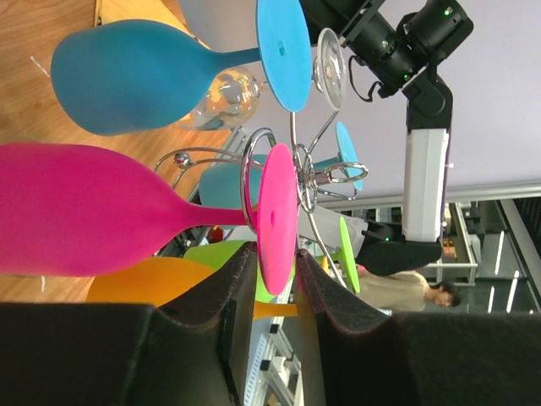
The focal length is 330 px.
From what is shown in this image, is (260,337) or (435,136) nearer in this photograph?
(435,136)

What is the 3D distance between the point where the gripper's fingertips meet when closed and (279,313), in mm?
112

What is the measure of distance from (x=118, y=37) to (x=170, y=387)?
0.24 metres

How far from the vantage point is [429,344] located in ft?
0.11

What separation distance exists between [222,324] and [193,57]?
20.9 centimetres

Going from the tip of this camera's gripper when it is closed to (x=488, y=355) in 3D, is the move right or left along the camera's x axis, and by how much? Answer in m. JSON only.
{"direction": "right", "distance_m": 0.021}

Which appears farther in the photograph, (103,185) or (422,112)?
(422,112)

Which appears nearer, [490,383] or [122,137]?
[490,383]

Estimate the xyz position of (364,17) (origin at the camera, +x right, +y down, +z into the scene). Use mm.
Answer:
(111, -235, 407)

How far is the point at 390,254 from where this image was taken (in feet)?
1.77

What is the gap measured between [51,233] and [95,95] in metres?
0.11

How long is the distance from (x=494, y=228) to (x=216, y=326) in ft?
16.19

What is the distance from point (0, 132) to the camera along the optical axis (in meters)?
0.35

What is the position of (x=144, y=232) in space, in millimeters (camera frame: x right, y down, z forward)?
(-66, 13, 165)

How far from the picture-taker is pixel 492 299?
3828 mm

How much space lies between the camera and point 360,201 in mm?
938

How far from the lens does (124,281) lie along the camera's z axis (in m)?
0.24

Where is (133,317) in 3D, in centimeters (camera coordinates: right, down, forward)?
(-1.5, 1.1, 3.4)

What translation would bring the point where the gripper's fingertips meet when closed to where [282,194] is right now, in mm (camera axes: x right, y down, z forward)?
(4, -24, 5)

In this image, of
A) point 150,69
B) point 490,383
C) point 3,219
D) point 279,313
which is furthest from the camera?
point 279,313

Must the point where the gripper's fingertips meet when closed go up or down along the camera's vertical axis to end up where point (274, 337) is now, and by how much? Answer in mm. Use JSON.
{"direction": "down", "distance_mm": 360}

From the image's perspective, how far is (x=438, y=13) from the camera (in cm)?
41.7

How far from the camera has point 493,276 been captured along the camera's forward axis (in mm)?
3906

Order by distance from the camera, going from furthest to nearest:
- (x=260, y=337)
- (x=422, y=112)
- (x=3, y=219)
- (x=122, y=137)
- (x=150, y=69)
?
(x=260, y=337) → (x=122, y=137) → (x=422, y=112) → (x=150, y=69) → (x=3, y=219)

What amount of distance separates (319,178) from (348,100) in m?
0.59

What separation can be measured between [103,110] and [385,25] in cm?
37.2

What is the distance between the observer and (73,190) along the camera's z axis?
0.16 metres
